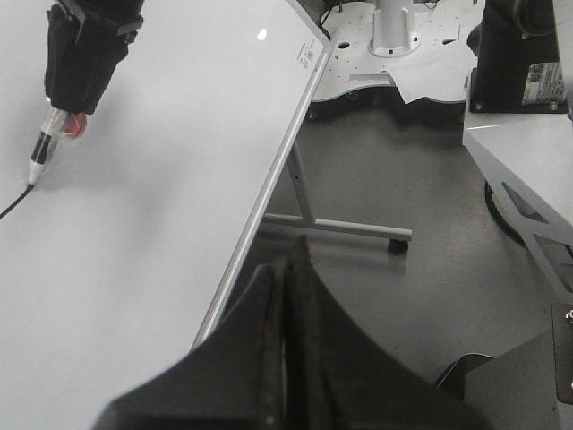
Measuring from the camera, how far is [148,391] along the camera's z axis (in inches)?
2.37

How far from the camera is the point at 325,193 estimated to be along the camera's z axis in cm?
156.2

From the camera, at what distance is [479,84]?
475 millimetres

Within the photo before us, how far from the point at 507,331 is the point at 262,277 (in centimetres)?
120.0

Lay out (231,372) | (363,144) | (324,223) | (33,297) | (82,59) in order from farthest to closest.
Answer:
(363,144), (324,223), (33,297), (82,59), (231,372)

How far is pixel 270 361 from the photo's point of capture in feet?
0.242

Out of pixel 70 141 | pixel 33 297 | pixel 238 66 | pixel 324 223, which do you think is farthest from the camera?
pixel 324 223

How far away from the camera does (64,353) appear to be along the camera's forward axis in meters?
0.361

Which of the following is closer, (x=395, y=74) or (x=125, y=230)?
(x=125, y=230)

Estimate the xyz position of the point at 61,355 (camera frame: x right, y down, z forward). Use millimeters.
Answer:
(-183, 130, 359)

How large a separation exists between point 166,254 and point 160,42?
24.4cm

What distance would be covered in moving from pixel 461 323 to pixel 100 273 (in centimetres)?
102.0

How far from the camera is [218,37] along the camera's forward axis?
575mm

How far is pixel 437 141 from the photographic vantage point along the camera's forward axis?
1.621 m

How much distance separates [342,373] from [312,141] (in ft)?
5.601

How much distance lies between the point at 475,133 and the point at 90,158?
396mm

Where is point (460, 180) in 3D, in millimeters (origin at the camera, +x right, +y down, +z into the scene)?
(580, -49, 1476)

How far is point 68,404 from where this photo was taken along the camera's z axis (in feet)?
1.158

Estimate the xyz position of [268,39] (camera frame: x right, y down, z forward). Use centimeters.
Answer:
(-2.8, -23.0, 65.2)

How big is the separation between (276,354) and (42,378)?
13.63 inches

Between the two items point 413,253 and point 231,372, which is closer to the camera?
point 231,372

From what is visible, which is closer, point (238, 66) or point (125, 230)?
point (125, 230)

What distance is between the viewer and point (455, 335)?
1.142 meters
